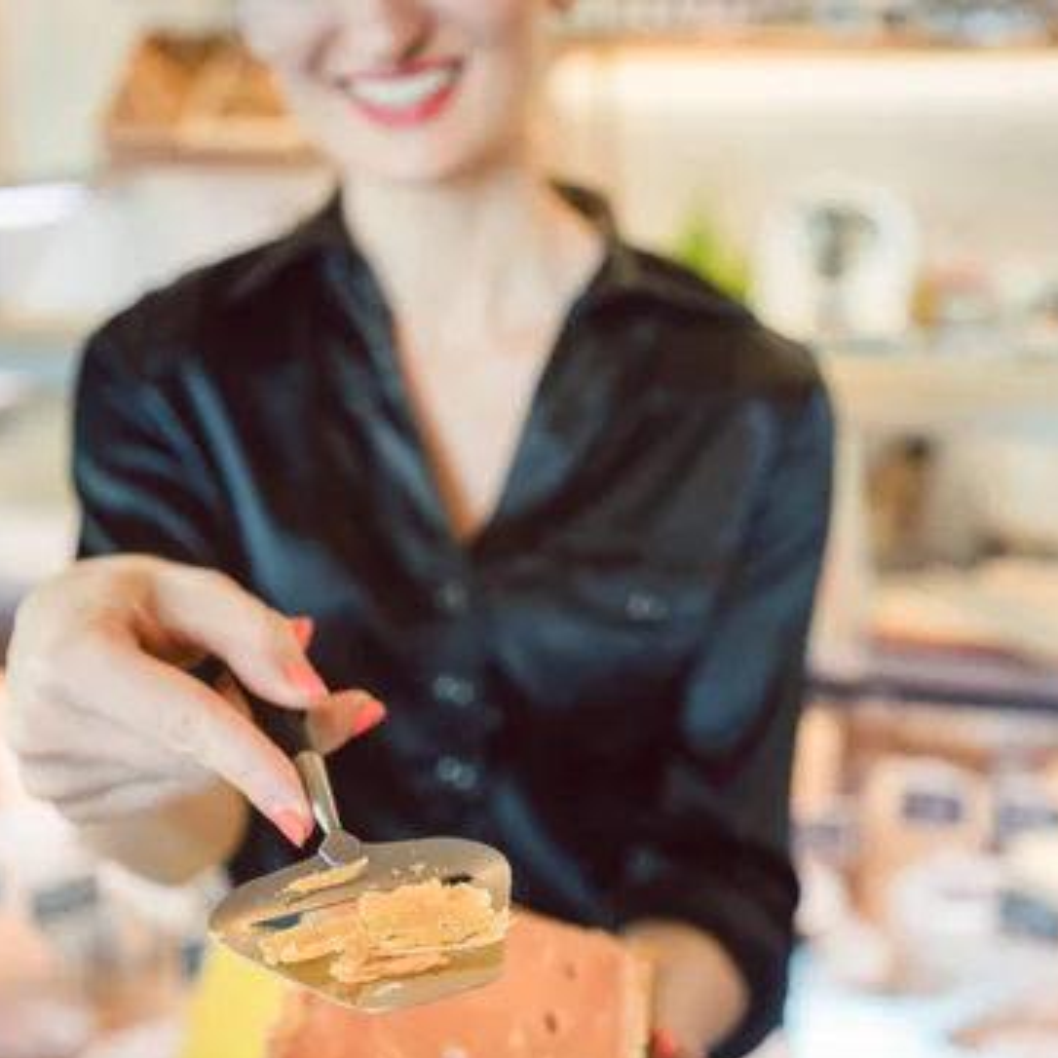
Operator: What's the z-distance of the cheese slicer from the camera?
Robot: approx. 0.89 m
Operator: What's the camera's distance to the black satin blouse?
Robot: approx. 1.24 m
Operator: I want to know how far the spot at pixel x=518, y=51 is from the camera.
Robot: approx. 1.18 m
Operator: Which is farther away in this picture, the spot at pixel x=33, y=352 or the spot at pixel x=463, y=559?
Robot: the spot at pixel x=33, y=352
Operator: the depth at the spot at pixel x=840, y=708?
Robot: approx. 1.68 m
